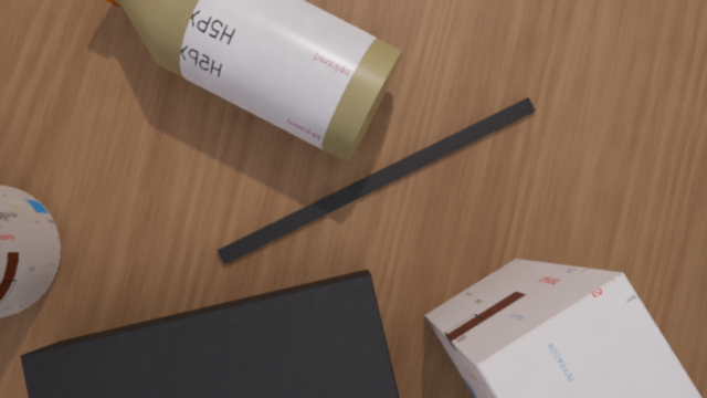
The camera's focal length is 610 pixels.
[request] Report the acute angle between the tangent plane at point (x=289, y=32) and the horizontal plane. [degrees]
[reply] 13 degrees.
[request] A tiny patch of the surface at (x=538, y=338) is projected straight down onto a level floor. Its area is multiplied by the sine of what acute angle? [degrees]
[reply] 90 degrees.
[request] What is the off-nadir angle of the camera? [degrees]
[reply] 4 degrees.
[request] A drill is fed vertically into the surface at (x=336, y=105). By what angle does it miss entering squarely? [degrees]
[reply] 25 degrees.
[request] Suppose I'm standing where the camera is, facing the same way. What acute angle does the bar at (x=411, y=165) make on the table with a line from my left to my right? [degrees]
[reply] 26 degrees.
